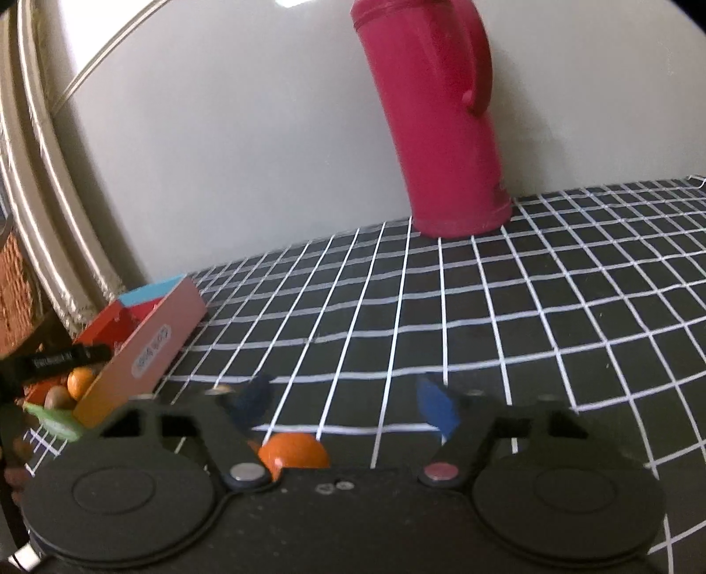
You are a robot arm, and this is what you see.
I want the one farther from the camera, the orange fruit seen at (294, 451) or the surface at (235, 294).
The surface at (235, 294)
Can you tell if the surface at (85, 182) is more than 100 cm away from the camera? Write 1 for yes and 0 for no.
0
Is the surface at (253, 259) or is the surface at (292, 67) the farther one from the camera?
The surface at (253, 259)
